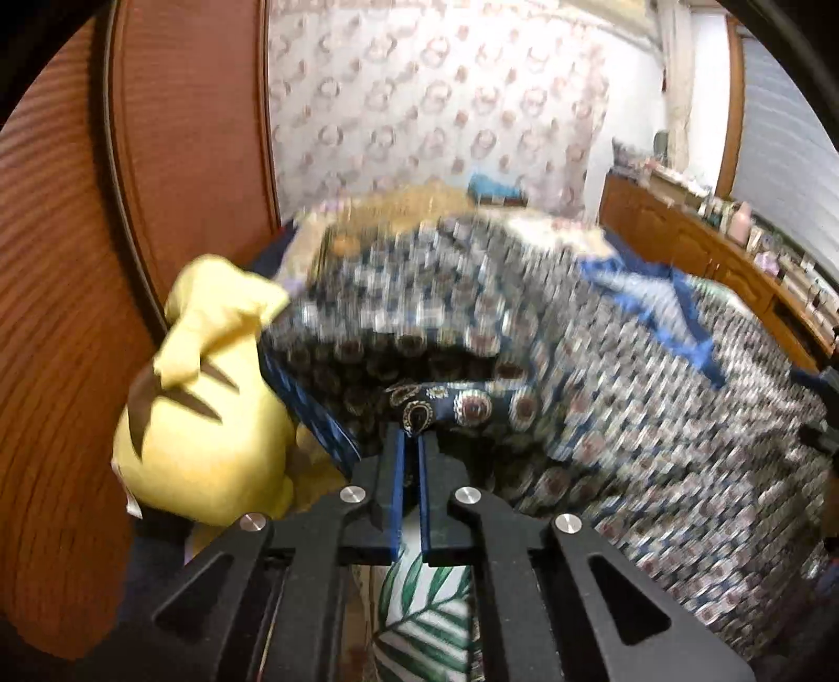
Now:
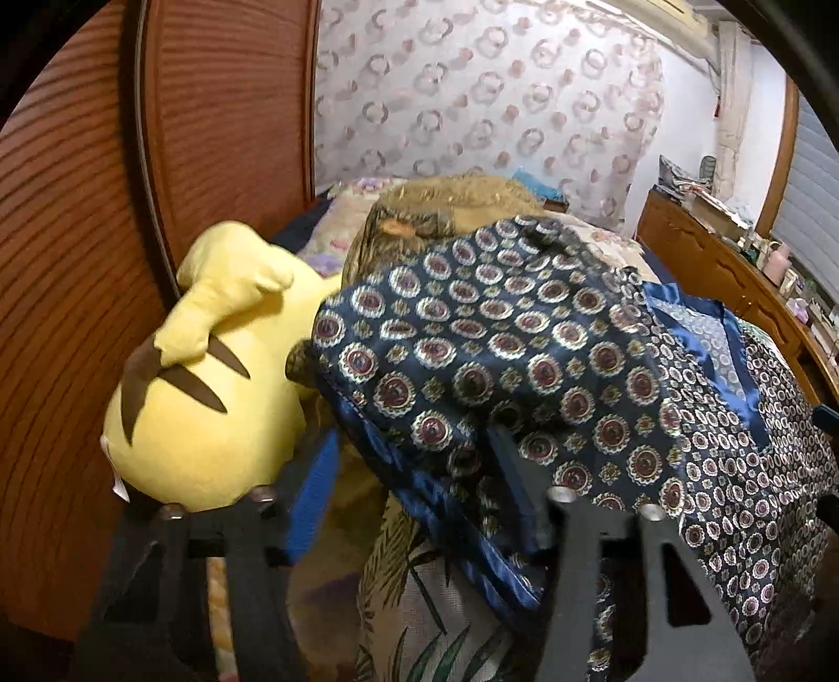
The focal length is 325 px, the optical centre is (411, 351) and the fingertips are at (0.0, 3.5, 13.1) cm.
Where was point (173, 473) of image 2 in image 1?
[181, 483]
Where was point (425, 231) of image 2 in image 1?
[367, 242]
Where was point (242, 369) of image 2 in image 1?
[232, 384]
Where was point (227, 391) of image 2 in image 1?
[220, 404]
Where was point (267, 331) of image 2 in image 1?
[250, 349]
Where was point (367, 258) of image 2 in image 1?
[319, 274]
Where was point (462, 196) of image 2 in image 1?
[399, 207]
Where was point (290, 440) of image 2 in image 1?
[281, 440]
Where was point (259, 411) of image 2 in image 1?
[250, 417]
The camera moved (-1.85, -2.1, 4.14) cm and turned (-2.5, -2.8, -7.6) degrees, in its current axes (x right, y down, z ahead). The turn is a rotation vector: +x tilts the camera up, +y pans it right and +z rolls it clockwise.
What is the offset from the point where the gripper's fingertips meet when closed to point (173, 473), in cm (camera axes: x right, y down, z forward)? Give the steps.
Match in image 1: (181, 483)
Lens distortion: too large to triangulate
Depth ≈ 20.9 cm
Right of the camera ≈ -20.3 cm
Down from the camera ≈ 10.4 cm
From the fingertips = (right, down, depth) - fingertips = (-20.3, 10.4, 20.9) - (0.0, 3.5, 13.1) = (-20.3, 6.9, 7.8) cm
Between the fingers? no
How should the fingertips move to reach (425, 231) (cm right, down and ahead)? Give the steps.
Match in image 1: (367, 242)
Lens distortion: small
Without the rotation = (367, 242) rotated by (2.5, 2.8, 7.6) degrees = (398, 223)
Parallax in x = 398 - 425 = -27 px
Pixels from centre = 398 - 411 = -13 px
Depth = (focal length × move right - pixels from centre × move ahead) / parallax = (325 × (-1.85) - (-13) × 4.14) / (-27) = (-601.25 - (-53.82)) / (-27) = -547.43 / (-27) = 20.3 cm
Right of the camera ≈ 1.0 cm
Down from the camera ≈ -7.9 cm
From the fingertips = (right, down, depth) - fingertips = (1.0, -7.9, 20.3) - (0.0, 3.5, 13.1) = (1.0, -11.4, 7.2) cm
Between the fingers? no
